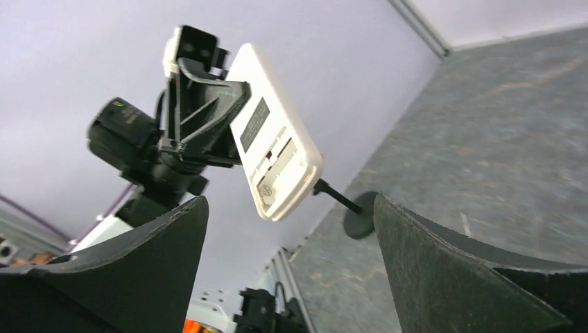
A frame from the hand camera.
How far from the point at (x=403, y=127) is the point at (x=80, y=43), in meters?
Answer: roughly 0.769 meters
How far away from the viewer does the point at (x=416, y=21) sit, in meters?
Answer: I'd estimate 0.792 meters.
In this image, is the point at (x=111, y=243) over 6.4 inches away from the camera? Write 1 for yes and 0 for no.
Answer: 0
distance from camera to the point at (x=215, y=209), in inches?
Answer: It's roughly 32.0 inches from the lens.
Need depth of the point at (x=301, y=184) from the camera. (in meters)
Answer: About 0.160 meters.
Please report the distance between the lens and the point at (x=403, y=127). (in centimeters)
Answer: Maybe 74.5 centimeters.
